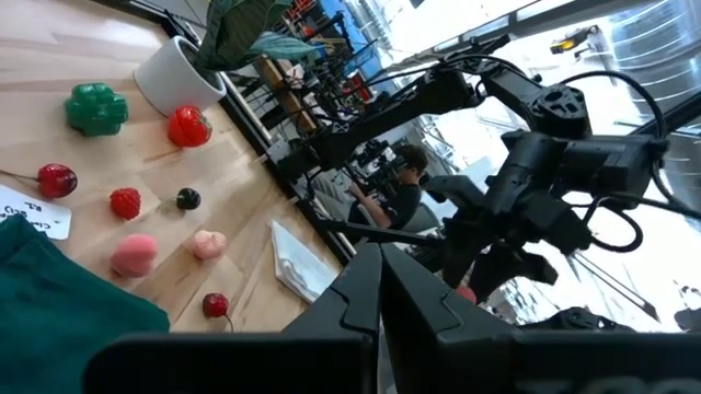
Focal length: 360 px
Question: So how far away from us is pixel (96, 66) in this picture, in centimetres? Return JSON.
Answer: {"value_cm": 40.3}

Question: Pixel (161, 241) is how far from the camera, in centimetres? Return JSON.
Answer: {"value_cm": 33.7}

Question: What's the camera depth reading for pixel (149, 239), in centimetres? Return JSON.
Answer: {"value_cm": 28.4}

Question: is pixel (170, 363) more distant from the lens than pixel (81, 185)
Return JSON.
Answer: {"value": false}

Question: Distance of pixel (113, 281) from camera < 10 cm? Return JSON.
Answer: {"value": false}

